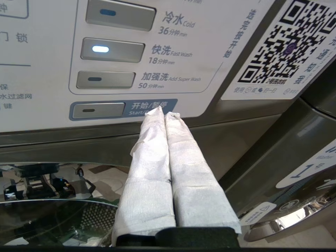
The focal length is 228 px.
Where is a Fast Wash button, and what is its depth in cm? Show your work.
Position in the image: (112, 50)
Edges: (82, 48), (142, 54)
Apparent span = sqrt((142 - 82)^2 + (54 - 48)^2) = 60 px
True span ≈ 2.8 cm
Distance = focal length * true span / apparent span = 228 * 2.8 / 60 = 10.6 cm
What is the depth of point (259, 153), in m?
0.337
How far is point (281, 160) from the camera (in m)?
0.330
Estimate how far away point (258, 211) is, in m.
0.460
